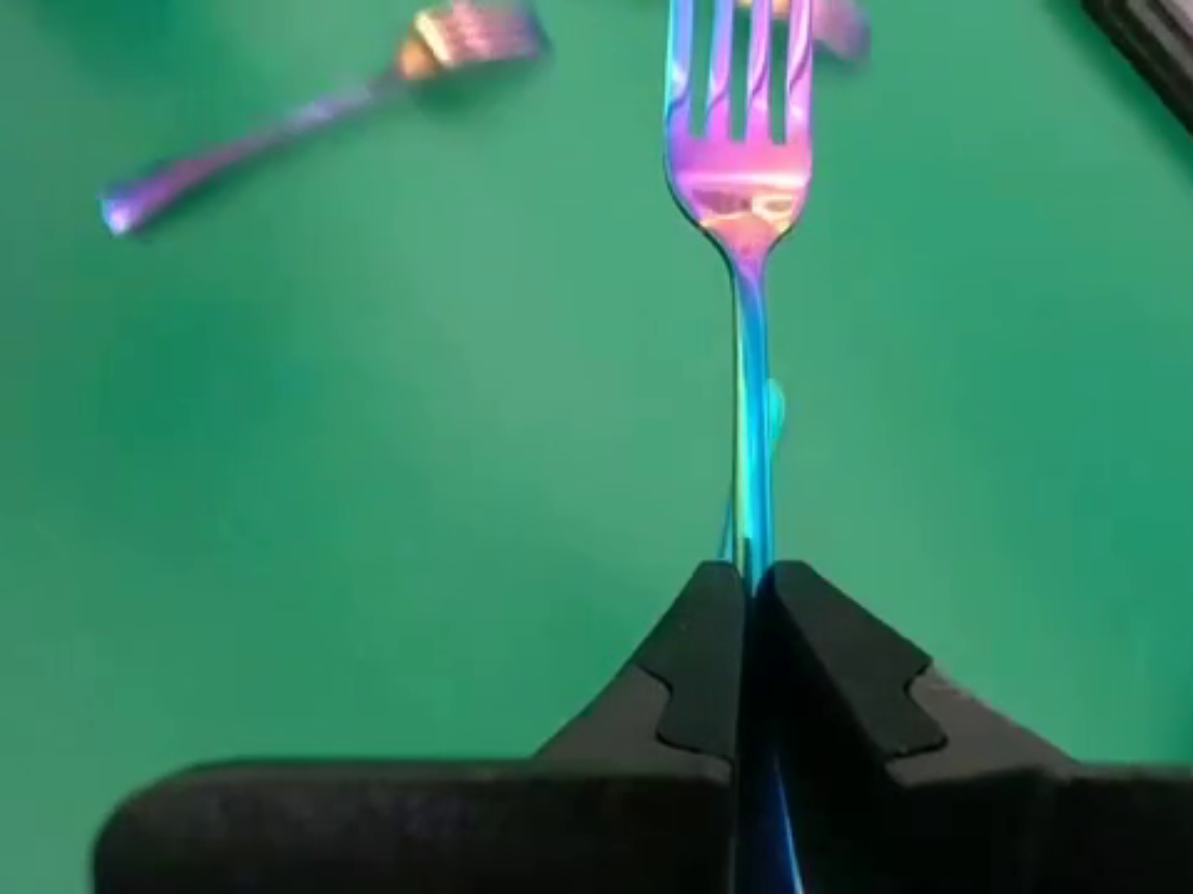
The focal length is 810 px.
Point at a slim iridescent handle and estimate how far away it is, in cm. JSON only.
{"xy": [138, 200], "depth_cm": 33.2}
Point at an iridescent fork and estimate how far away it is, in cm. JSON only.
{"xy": [459, 41], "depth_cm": 34.0}
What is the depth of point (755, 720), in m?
0.096
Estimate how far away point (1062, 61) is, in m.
0.375
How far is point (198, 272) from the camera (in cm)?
32.9
